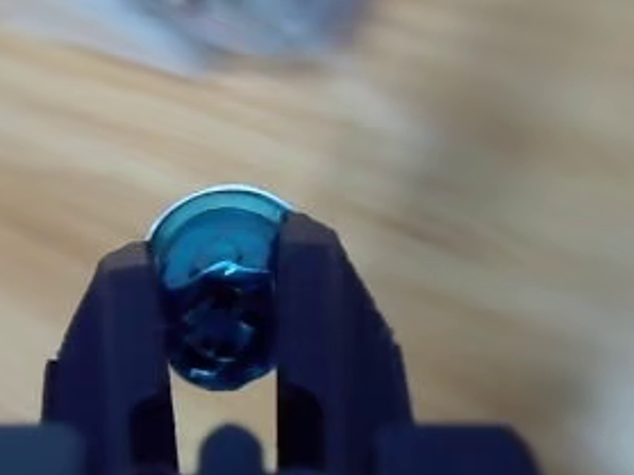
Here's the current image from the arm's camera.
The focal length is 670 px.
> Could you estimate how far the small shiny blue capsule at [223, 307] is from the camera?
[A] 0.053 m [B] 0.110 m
B
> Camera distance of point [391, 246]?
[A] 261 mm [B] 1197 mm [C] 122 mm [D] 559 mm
A
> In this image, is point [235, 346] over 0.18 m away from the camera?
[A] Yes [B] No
B
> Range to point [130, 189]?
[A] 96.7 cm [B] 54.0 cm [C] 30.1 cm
C
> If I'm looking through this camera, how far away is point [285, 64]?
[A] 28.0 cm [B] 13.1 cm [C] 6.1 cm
A
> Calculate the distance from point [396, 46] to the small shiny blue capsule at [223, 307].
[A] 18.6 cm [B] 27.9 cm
A
